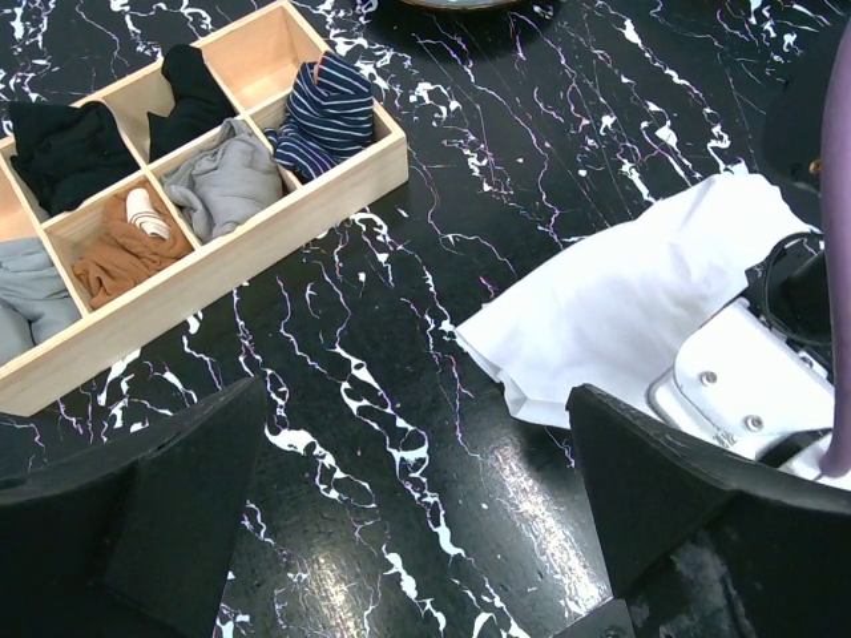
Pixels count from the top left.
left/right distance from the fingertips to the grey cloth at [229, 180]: That's 12.7 cm to the left.
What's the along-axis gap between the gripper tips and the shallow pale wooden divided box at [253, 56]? 34.1 cm.
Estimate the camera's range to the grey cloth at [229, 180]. The depth is 33.3 cm.
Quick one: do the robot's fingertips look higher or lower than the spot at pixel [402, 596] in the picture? The robot's fingertips are higher in the picture.
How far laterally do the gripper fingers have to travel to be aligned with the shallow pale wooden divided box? Approximately 13.8 cm to the left.
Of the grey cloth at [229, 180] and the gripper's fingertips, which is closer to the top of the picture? The grey cloth at [229, 180] is nearer the top of the picture than the gripper's fingertips.
